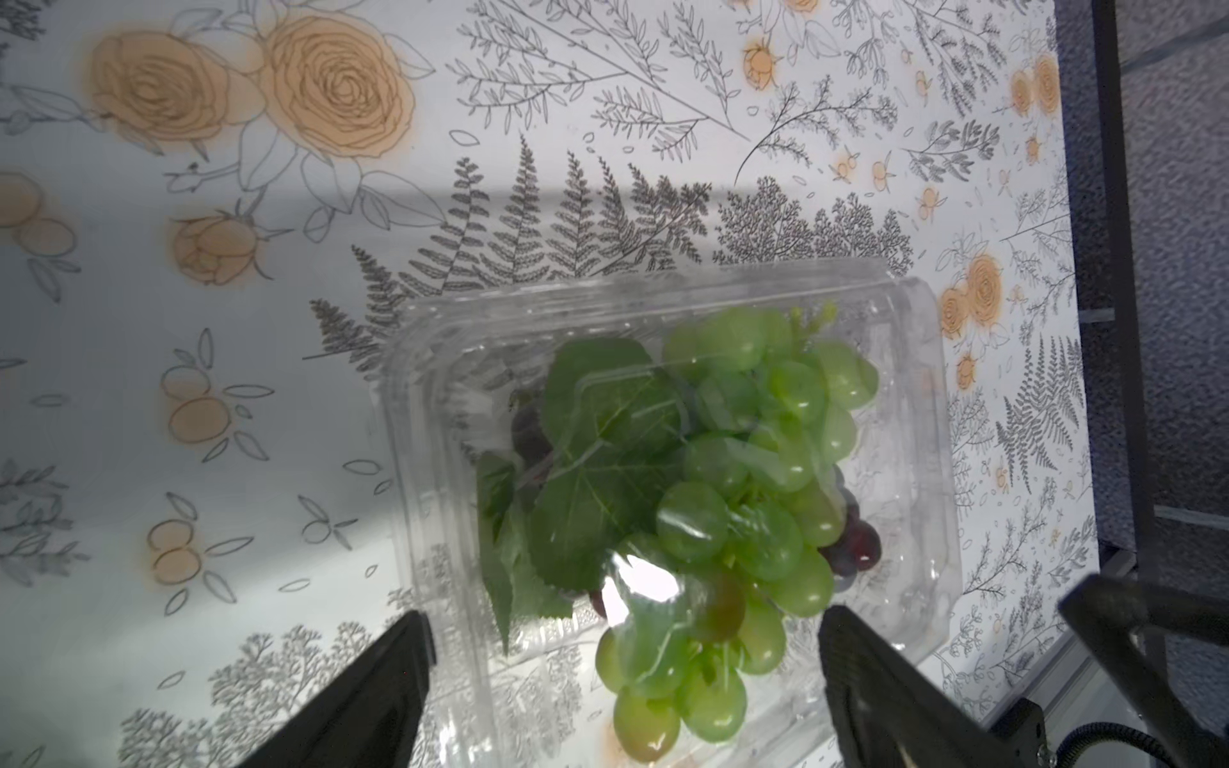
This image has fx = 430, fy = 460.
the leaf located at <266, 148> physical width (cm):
1.6
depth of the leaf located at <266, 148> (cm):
12.3
